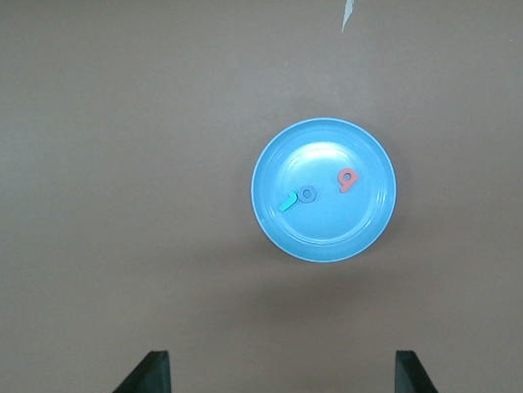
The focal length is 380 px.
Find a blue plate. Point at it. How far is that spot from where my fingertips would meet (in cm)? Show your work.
Where the fingertips would meet: at (283, 359), depth ≈ 16.4 cm
Blue plate: at (325, 240), depth ≈ 54.4 cm
Ahead = object depth − fingertip depth = 54.4 − 16.4 = 38.0 cm
Right of the fingertips ≈ 3.5 cm
Down from the fingertips ≈ -2.6 cm
Total distance = √(ahead² + right² + down²) = √(38.0² + 3.5² + (-2.6)²) = 38.2 cm
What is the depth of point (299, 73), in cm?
52.2
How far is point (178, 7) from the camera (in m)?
0.508
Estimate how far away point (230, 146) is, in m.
0.535
